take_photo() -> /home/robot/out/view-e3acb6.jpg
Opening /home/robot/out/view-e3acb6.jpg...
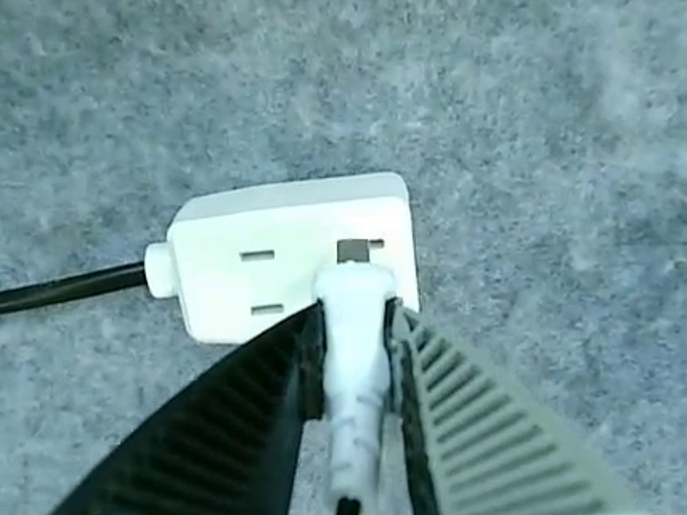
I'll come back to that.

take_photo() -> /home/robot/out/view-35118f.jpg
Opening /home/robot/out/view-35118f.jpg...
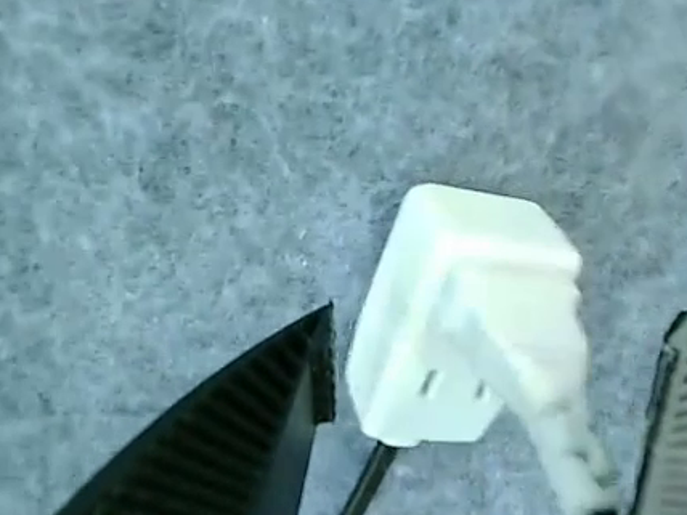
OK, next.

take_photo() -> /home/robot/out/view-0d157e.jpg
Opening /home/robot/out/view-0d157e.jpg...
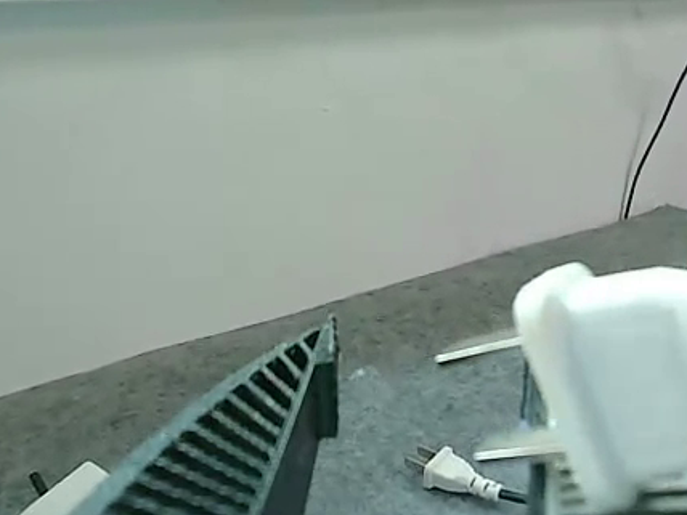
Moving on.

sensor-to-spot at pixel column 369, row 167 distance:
58 cm
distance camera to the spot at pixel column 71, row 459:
48 cm
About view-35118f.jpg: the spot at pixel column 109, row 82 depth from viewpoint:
13 cm
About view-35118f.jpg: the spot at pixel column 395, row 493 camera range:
19 cm
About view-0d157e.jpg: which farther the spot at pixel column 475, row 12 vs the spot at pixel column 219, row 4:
the spot at pixel column 475, row 12
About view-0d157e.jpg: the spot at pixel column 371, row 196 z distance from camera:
59 cm
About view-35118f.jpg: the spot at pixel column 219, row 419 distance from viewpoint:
10 cm
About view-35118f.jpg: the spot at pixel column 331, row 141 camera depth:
14 cm
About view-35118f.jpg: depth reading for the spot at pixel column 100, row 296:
15 cm
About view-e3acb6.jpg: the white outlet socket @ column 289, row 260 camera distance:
14 cm
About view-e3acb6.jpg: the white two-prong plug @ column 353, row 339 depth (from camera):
13 cm
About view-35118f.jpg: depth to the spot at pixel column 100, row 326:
15 cm
